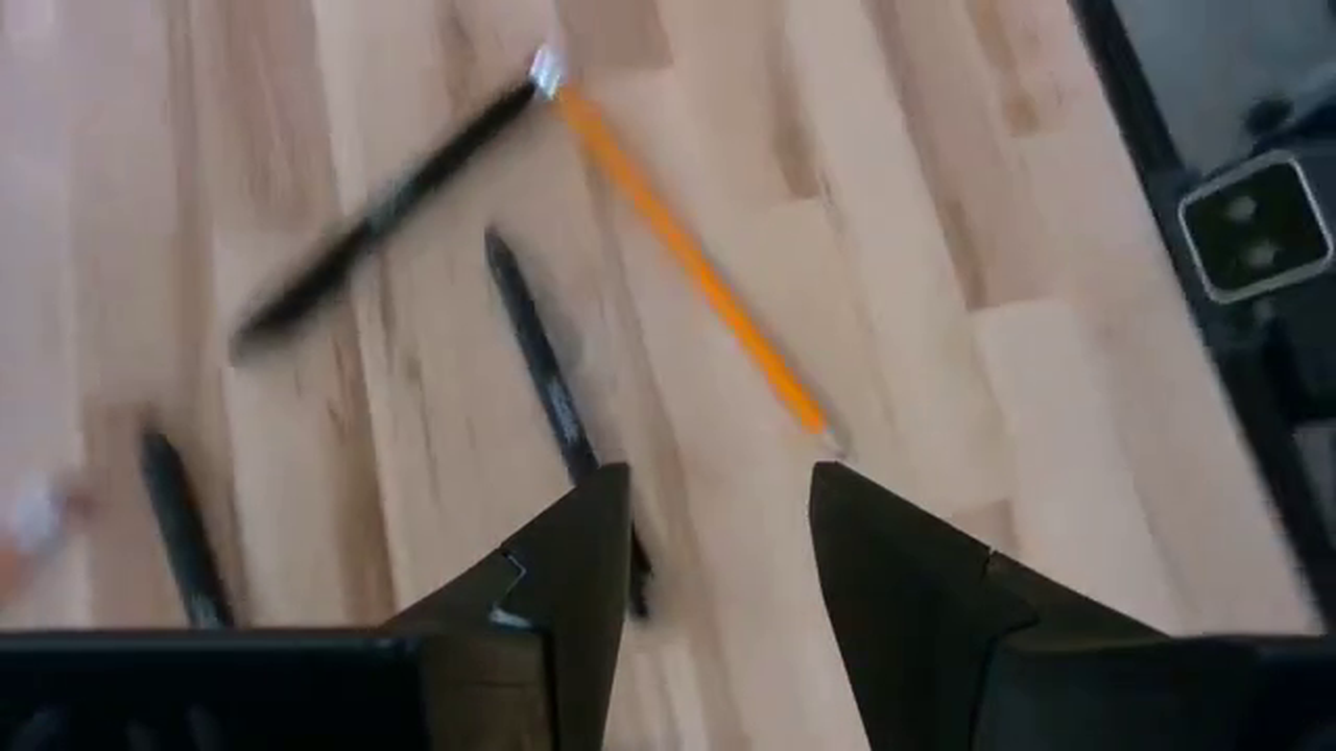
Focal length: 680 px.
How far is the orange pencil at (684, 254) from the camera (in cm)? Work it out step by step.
Actual size ≈ 18.4 cm
Edges: (535, 56), (830, 448)
Size in the image = √((830 − 535)² + (448 − 56)²) = 491 px
Depth = focal length × actual size ÷ size in the image = 680 × 18.4 ÷ 491 = 25.5 cm
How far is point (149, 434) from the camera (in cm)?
21.2
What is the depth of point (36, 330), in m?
0.217
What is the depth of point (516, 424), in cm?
22.8
